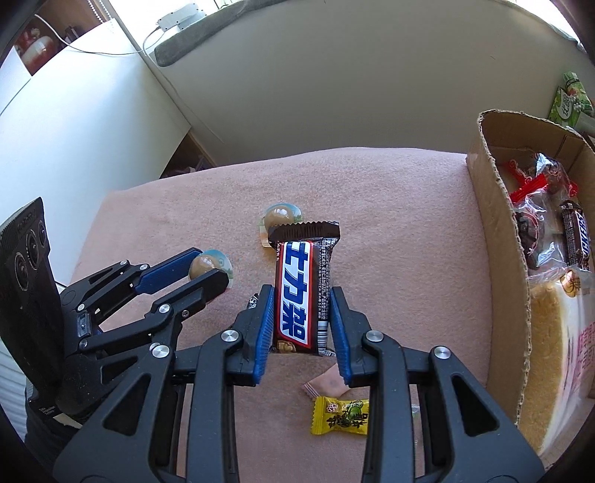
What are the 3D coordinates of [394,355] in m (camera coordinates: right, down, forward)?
(0.032, 0.042, 0.066)

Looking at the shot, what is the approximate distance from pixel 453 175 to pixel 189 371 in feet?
0.758

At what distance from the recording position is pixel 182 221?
243 millimetres

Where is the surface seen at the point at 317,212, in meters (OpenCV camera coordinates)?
(0.015, -0.018, 0.194)

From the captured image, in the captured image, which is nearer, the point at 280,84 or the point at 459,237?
the point at 459,237

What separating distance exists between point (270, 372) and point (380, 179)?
0.593 feet

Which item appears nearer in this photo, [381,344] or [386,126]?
[381,344]

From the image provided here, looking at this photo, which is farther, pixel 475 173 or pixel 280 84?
pixel 280 84

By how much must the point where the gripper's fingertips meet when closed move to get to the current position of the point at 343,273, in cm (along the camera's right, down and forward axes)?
(3.1, -0.8, 3.4)

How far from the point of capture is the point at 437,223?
0.514ft

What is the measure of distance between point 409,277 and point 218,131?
2.377 ft

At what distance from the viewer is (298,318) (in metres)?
0.107

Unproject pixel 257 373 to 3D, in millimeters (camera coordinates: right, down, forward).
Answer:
(-14, 46, 66)

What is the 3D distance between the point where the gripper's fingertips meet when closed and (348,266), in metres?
0.051

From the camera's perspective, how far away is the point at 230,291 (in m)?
0.184

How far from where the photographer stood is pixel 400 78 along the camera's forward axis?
1.380 feet

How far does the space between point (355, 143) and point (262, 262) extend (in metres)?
0.578

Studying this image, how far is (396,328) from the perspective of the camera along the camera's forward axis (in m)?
0.133

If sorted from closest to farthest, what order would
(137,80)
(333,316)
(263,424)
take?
(333,316) < (263,424) < (137,80)

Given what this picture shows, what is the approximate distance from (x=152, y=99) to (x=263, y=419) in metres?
0.767

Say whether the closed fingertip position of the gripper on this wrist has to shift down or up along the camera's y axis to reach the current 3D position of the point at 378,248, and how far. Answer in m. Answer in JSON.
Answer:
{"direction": "up", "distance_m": 0.026}

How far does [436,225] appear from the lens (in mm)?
156

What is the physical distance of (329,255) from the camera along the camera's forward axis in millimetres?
121

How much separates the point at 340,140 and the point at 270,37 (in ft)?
1.203

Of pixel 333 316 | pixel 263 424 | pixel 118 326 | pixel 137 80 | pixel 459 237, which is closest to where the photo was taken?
pixel 333 316

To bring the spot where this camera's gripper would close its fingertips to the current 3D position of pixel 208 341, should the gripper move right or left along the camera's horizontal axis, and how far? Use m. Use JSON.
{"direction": "left", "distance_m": 0.034}

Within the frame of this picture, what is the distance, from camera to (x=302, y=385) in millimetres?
132
